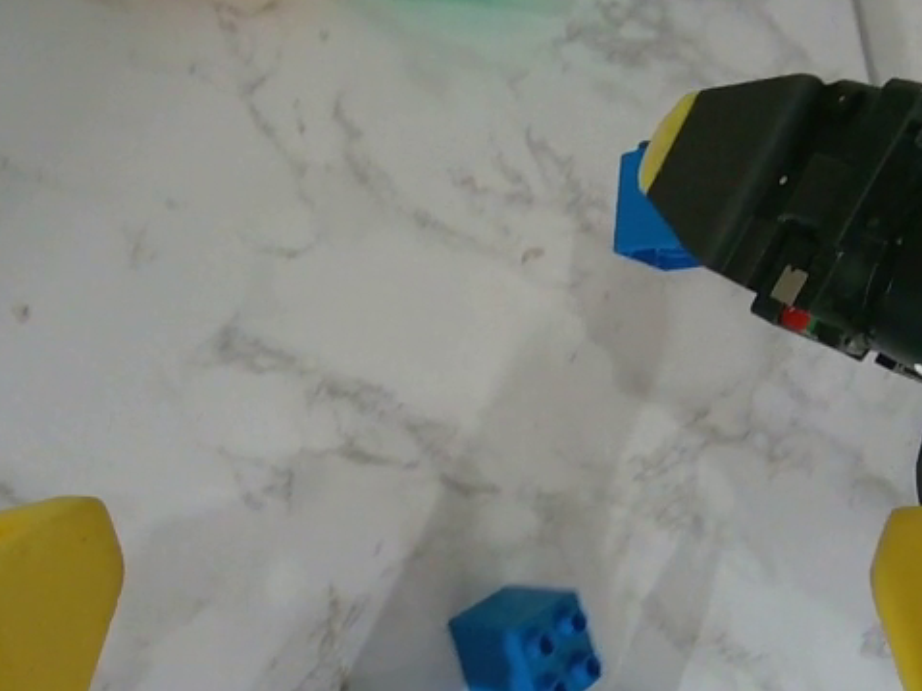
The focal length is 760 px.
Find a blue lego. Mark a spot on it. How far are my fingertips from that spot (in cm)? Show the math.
Where the fingertips would meet: pixel (495, 541), depth ~ 9.5 cm
Blue lego: pixel (522, 641), depth ~ 24.5 cm
Ahead = object depth - fingertip depth = 24.5 - 9.5 = 15.0 cm
Right of the fingertips ~ 1.0 cm
Down from the fingertips ~ 8.0 cm
Distance = sqrt(ahead**2 + right**2 + down**2) = sqrt(15.0**2 + 1.0**2 + 8.0**2) = 17.0 cm
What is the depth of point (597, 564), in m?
0.325
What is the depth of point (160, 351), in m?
0.232
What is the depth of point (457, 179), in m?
0.325
